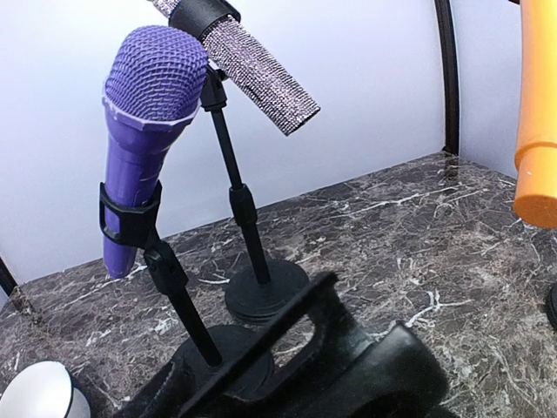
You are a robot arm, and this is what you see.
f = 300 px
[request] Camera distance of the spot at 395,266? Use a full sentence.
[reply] The distance between the lens and the spot at 395,266 is 365 millimetres.
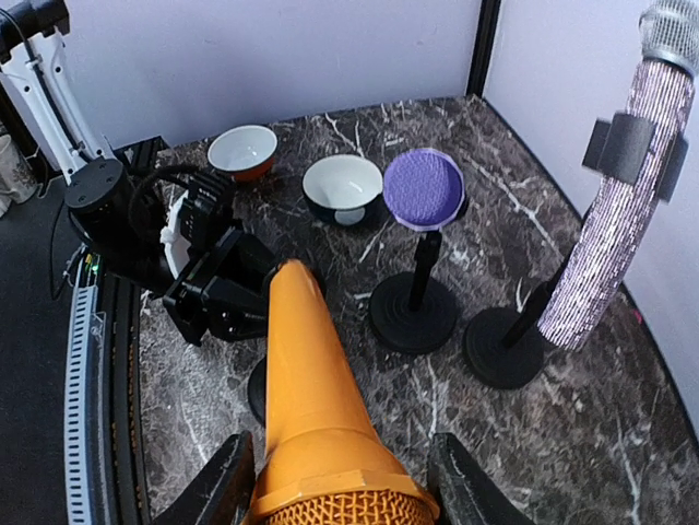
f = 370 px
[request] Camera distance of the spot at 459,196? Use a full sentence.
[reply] The distance between the lens and the spot at 459,196 is 207 millimetres.
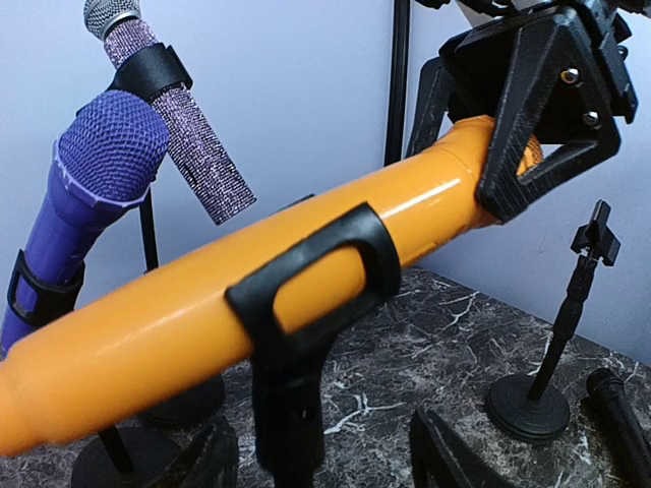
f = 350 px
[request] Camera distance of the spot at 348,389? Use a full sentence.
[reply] The distance between the lens and the spot at 348,389 is 375 millimetres.
